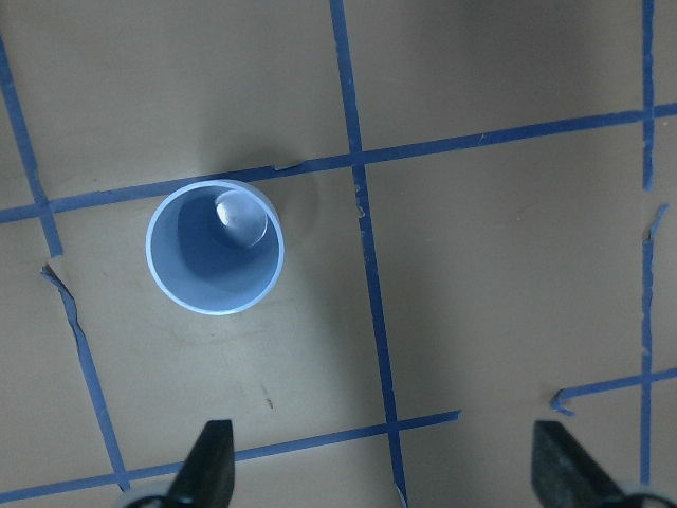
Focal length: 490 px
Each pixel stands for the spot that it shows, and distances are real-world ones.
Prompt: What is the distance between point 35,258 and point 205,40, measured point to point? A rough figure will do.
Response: ~8 in

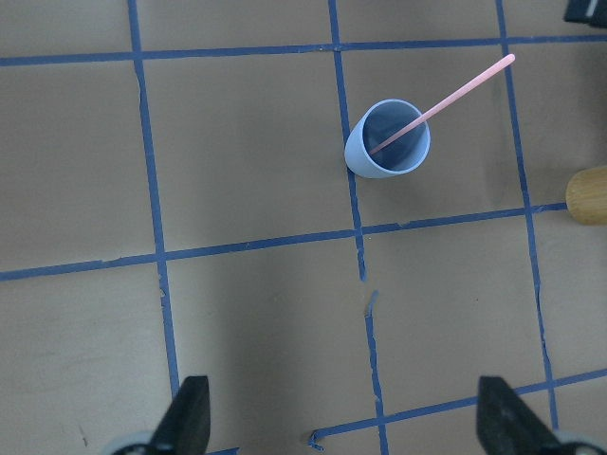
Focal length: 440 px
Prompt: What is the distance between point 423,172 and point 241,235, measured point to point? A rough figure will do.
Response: ~10 in

